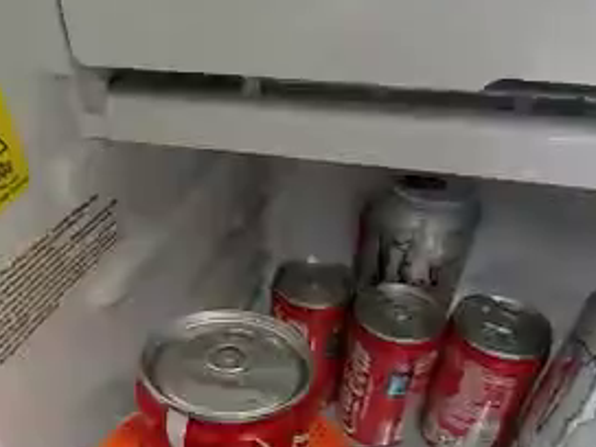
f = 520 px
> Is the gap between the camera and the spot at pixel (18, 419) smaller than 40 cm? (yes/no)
Yes.
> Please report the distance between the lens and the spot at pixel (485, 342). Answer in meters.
Approx. 0.302 m.
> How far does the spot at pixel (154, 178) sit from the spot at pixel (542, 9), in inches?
Approx. 6.5 in.
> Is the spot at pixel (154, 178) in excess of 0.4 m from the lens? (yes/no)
No.
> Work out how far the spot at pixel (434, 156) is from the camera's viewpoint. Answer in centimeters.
Approx. 17.5 cm.
